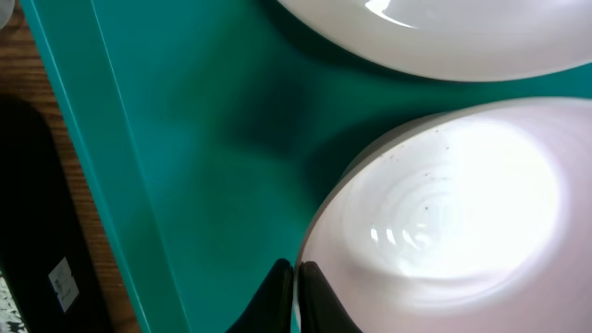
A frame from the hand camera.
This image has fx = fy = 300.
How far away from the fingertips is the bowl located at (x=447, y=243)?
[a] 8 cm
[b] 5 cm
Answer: a
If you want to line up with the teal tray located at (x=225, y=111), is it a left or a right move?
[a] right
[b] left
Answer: b
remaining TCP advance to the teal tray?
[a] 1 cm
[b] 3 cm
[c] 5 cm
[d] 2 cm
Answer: c
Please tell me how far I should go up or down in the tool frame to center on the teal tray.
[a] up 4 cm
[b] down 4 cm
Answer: a
